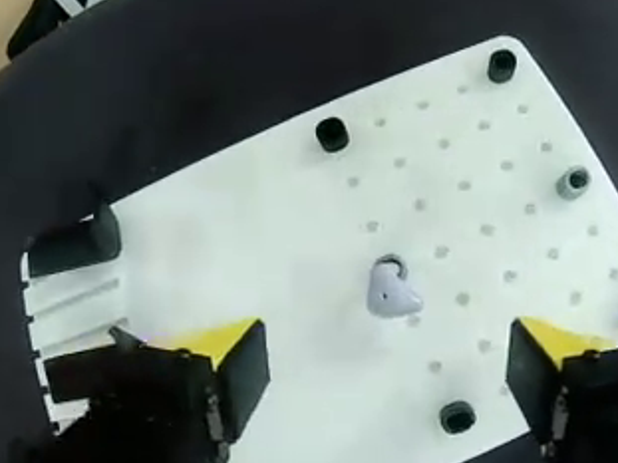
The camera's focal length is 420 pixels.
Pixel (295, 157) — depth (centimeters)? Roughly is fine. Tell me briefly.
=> 18 centimetres, roughly.
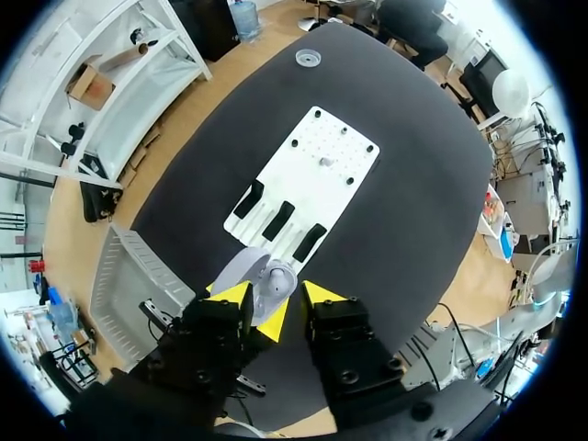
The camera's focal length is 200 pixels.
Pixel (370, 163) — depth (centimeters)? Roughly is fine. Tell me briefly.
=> 33 centimetres, roughly.
